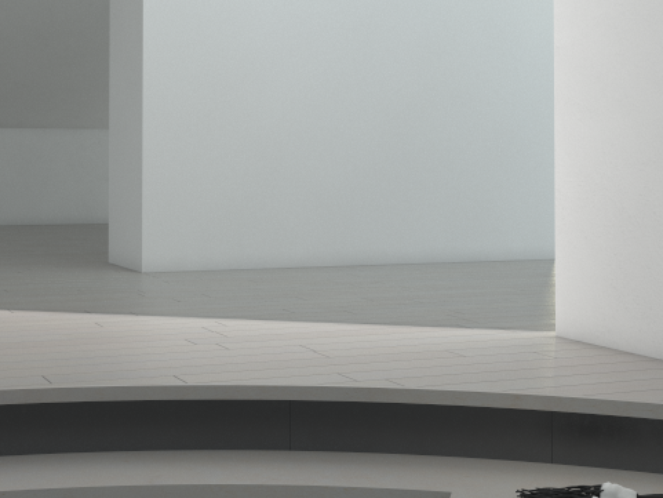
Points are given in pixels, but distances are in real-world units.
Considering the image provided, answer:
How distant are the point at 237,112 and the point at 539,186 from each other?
2.04 meters

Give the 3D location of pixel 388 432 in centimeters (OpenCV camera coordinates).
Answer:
(15, 48, 333)

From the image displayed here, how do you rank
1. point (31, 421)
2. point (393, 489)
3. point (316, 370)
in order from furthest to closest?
1. point (316, 370)
2. point (31, 421)
3. point (393, 489)

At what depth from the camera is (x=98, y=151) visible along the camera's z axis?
11.6m

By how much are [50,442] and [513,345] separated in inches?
62.7

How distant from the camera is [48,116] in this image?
36.8ft

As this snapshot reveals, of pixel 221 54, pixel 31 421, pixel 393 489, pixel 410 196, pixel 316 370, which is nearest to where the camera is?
pixel 393 489

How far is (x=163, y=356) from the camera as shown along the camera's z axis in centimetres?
379

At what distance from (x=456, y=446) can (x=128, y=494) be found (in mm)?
882

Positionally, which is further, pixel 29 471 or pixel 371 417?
pixel 371 417

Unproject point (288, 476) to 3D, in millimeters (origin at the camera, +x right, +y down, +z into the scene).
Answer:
(-108, 556, 3077)

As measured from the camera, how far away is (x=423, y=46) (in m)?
7.24

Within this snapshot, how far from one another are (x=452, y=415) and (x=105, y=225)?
27.5ft

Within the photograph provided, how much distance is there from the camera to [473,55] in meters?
7.39

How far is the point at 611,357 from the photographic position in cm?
387

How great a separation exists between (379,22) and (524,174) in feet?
4.38

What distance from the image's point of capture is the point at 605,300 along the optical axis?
4.09 metres

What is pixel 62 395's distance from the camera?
3.26 m

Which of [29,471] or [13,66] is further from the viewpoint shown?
[13,66]

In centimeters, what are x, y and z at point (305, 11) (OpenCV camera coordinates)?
(-15, -135, 690)

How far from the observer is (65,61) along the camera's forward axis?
34.8 ft

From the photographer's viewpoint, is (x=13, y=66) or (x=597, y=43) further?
(x=13, y=66)

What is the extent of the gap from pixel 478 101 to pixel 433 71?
1.18ft
